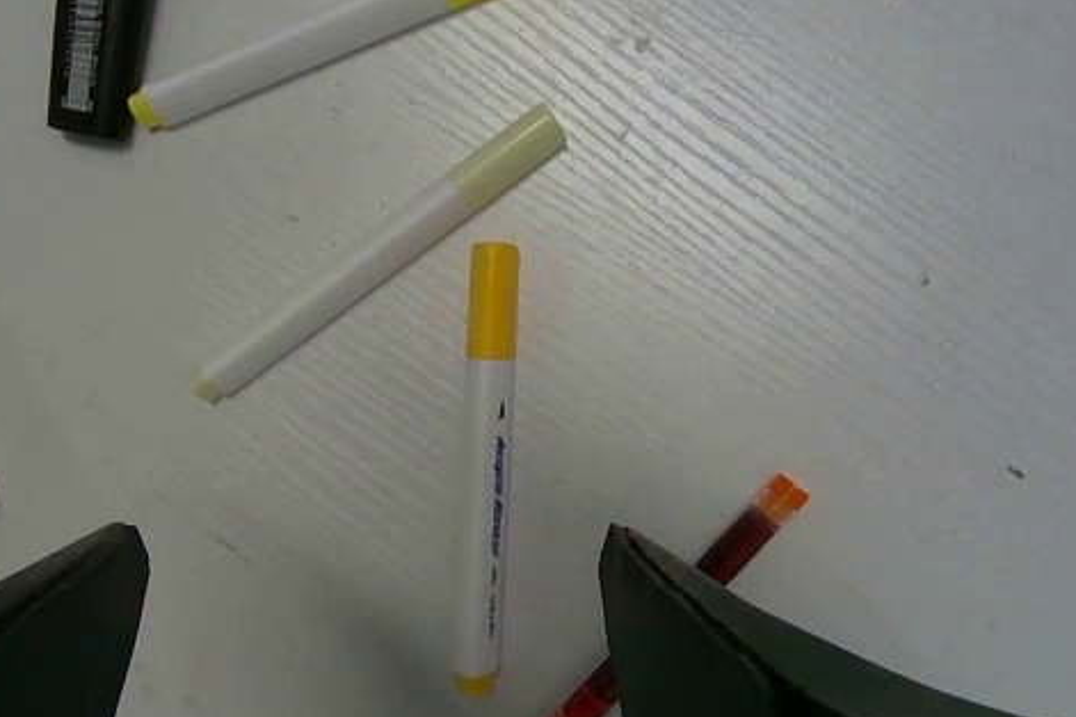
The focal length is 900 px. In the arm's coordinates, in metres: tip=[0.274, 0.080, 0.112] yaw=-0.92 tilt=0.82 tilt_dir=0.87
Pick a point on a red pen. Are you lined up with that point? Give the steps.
Red pen: pixel (583, 709)
Going straight down, the gripper lands at: (466, 477)
Offset right in the picture ~ 0.033 m
Offset up in the picture ~ -0.062 m
Picture right, in the arm's axes = (cos(yaw), sin(yaw)) = (cos(-0.92), sin(-0.92)) = (0.606, -0.796)
Picture up, in the arm's axes = (-sin(yaw), cos(yaw)) = (0.796, 0.606)
Move = offset right * picture right + offset up * picture up = 0.033 * (0.606, -0.796) + (-0.062) * (0.796, 0.606) = (-0.029, -0.064) m
Target = tip + move = (0.274, 0.080) + (-0.029, -0.064) = (0.245, 0.016) m
Distance to move = sqrt((-0.029)**2 + (-0.064)**2) = 0.070 m
Lined up (within 0.02 m)? 0.070 >= 0.02, so no
